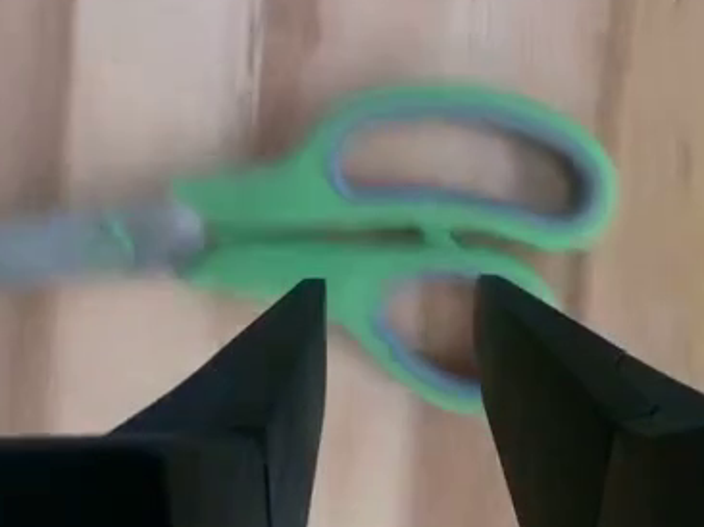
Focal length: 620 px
Question: I need to know whether the green-handled scissors at (231, 225) is less than 20 millimetres from the hand's fingertips. Reply YES or NO.
Answer: NO.

